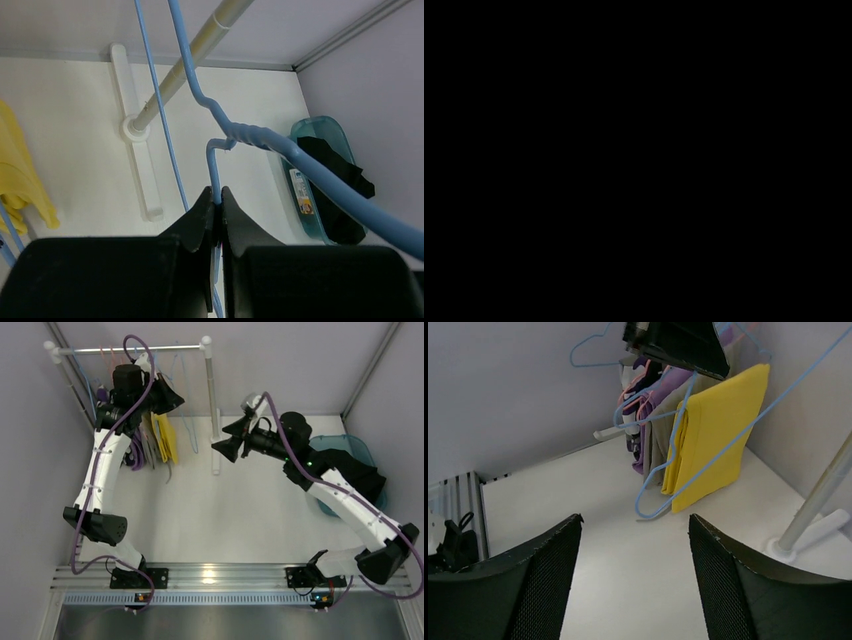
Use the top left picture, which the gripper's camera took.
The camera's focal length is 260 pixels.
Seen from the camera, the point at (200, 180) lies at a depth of 59 cm.
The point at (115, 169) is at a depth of 50 cm.
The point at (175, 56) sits 63 cm from the camera.
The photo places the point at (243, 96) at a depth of 73 cm.
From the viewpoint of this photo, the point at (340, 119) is 83 cm away.
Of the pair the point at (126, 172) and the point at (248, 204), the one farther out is the point at (248, 204).
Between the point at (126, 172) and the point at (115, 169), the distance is 2 cm.
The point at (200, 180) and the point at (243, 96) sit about 28 cm from each other.
